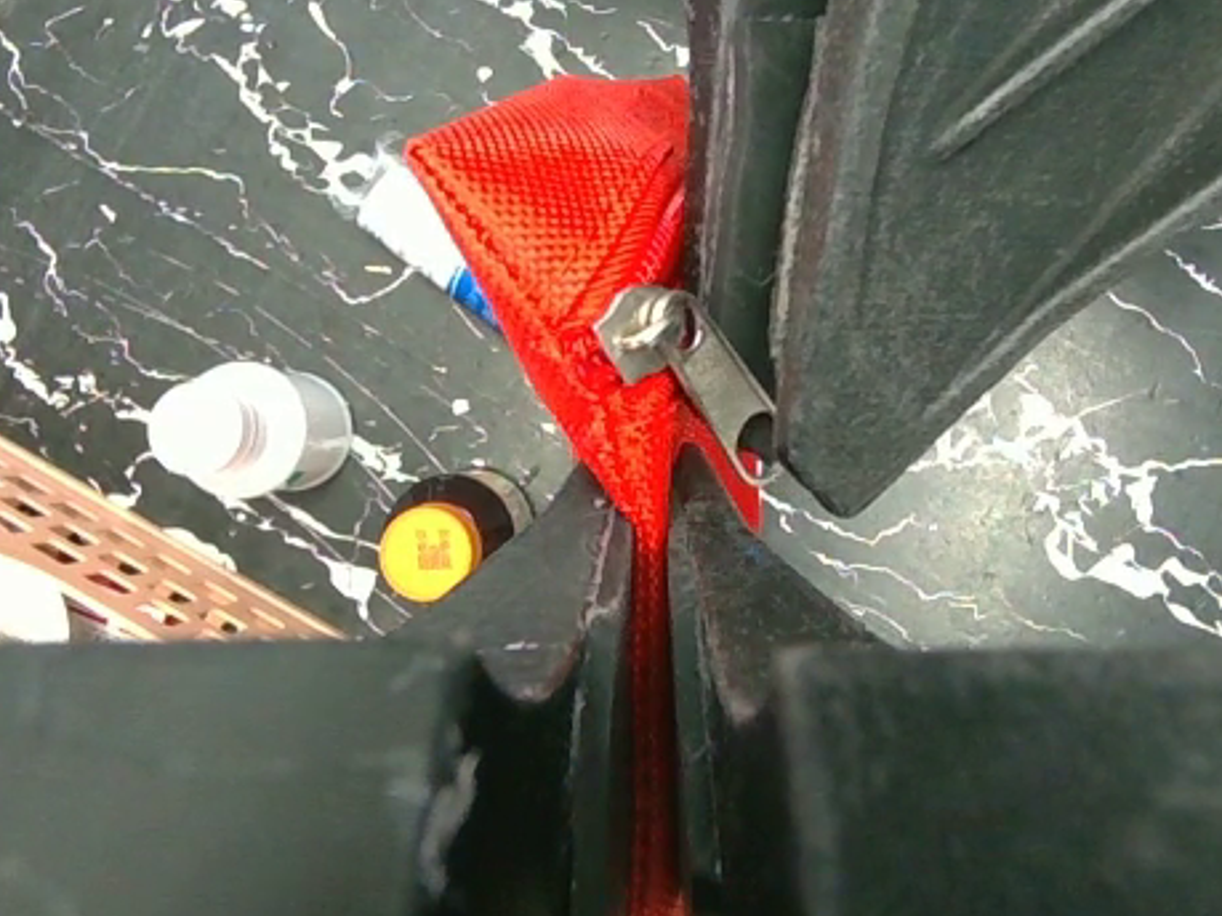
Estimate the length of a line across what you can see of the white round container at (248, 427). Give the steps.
Actual span ≈ 4.4 cm
Opposite edges: (250, 363), (250, 496)
Span in pixels = 496 - 363 = 133 px
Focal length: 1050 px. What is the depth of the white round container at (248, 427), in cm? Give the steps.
Distance = focal length · actual span / span in pixels = 1050 · 4.4 / 133 = 34.7 cm
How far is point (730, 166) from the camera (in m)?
0.112
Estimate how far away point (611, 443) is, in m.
0.112
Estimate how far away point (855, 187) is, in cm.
9.1
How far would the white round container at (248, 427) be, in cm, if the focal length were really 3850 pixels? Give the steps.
Distance = focal length · actual span / span in pixels = 3850 · 4.4 / 133 = 127.4 cm
